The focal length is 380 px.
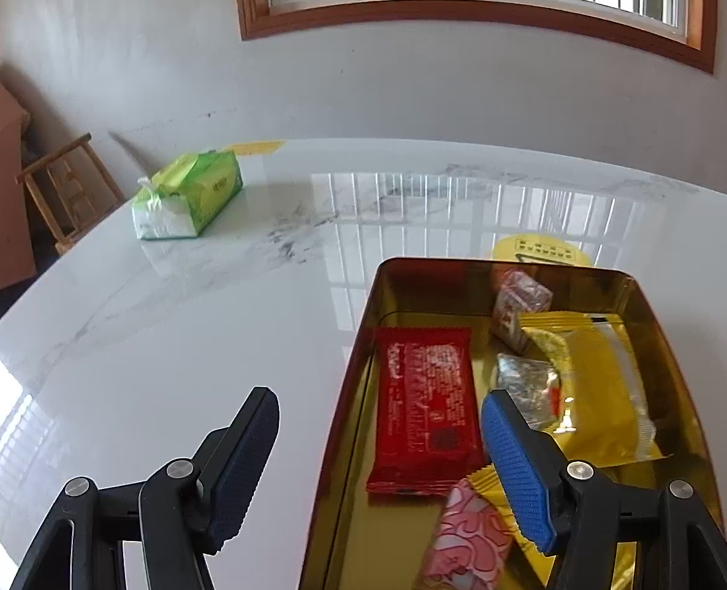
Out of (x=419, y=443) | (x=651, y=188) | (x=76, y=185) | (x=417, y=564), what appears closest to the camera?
(x=417, y=564)

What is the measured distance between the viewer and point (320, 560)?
12.3 centimetres

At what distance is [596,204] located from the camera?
388mm

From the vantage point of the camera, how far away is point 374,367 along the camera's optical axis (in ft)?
0.727

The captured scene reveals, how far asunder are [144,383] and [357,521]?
0.181 metres

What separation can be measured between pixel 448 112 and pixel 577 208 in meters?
0.773

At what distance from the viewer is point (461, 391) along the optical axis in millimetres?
199

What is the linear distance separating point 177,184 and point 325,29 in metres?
0.868

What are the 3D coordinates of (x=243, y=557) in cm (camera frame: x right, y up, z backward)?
(-6.1, -13.0, -14.8)

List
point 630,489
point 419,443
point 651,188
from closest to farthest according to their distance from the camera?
1. point 630,489
2. point 419,443
3. point 651,188

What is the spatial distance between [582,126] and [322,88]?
81.1 centimetres

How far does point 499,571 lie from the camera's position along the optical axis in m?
0.115

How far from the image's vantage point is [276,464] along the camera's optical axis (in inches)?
7.45

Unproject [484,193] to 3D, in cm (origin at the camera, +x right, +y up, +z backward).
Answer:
(14.1, 11.9, -41.5)

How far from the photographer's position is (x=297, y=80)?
1.042 m

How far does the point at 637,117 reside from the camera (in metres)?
0.837

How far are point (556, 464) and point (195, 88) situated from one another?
1451 mm

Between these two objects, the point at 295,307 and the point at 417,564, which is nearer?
the point at 417,564

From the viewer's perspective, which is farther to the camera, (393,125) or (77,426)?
(393,125)

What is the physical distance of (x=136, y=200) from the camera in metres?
0.366

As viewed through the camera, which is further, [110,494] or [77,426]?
[77,426]

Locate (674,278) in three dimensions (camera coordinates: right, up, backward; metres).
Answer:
(0.300, 0.016, -0.274)

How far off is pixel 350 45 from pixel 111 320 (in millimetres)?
1017
